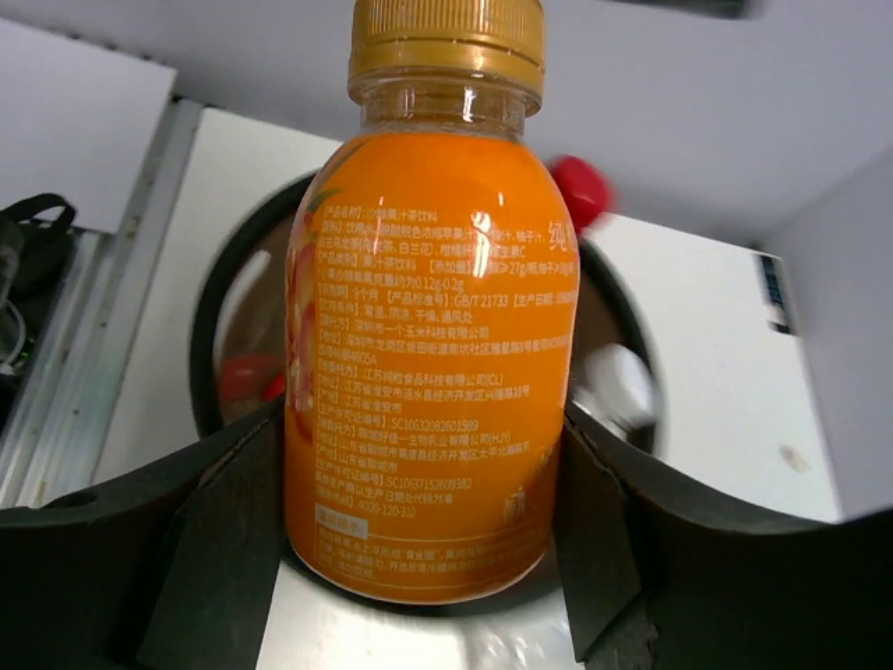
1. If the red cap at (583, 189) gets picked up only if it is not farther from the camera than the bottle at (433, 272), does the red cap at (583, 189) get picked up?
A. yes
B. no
B.
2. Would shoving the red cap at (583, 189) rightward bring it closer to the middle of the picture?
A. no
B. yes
A.
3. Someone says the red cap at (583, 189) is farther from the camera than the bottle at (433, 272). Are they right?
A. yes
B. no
A.
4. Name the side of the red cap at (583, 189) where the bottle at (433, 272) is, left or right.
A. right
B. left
B.
